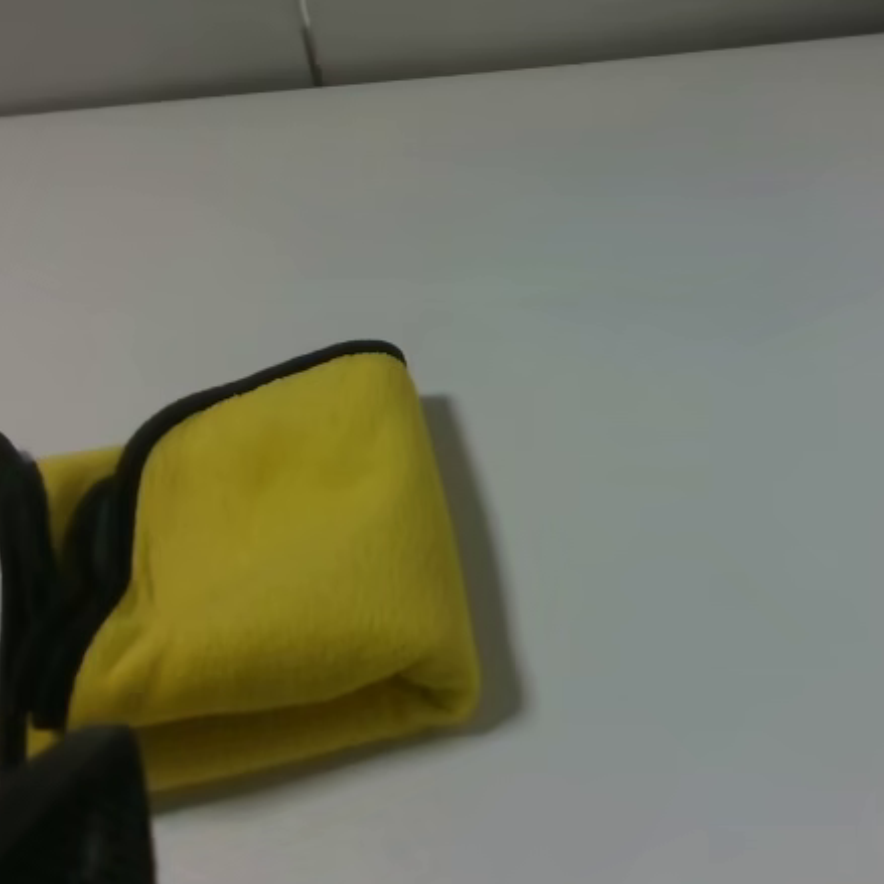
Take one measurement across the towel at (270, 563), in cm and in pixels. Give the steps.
Real size ≈ 15.8 cm
Endpoints: (1, 626), (450, 522)
Apparent size = √((450 − 1)² + (626 − 522)²) = 461 px
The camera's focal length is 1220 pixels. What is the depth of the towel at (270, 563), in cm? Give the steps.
Depth = focal length × real size / apparent size = 1220 × 15.8 / 461 = 41.8 cm
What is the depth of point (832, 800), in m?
0.411
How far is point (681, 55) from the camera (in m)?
0.708
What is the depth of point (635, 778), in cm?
41.7
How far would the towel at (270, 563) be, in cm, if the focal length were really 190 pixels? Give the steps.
Depth = focal length × real size / apparent size = 190 × 15.8 / 461 = 6.5 cm
